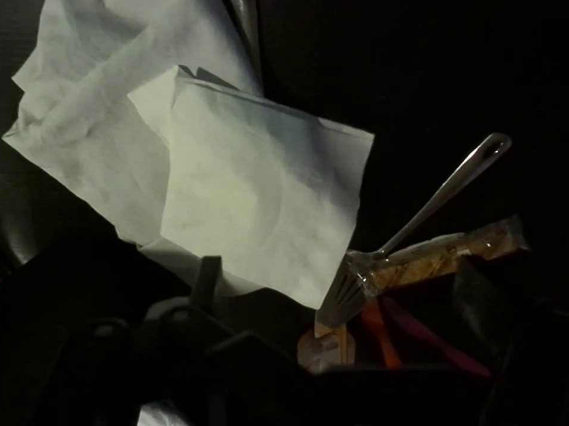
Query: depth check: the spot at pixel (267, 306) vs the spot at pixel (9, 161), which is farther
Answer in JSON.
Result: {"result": "spot at pixel (267, 306)"}
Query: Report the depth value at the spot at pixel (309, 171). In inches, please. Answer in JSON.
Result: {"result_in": 13.8}
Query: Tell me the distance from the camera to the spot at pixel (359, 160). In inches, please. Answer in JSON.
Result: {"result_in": 14.4}
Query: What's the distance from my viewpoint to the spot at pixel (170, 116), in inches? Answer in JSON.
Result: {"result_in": 13.8}
